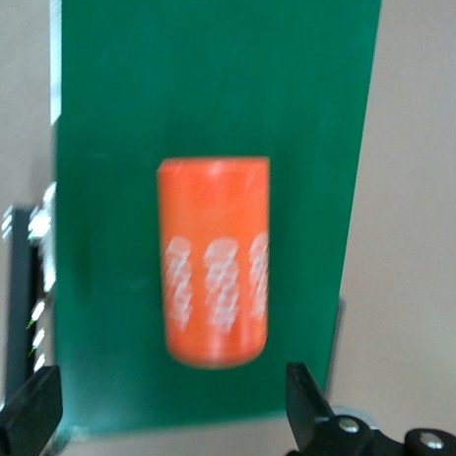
Question: Relative to the gripper, how far over to the left or right is the orange cylinder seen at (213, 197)? Roughly is fine. Answer in a sentence.
Answer: The sideways correction needed to align the end effector with the orange cylinder is 16 mm to the right.

Question: In the image, to point at the orange cylinder, up or down for the end effector? Answer in a sentence.
Answer: For pointing at the orange cylinder, the required shift in the wrist image is up.

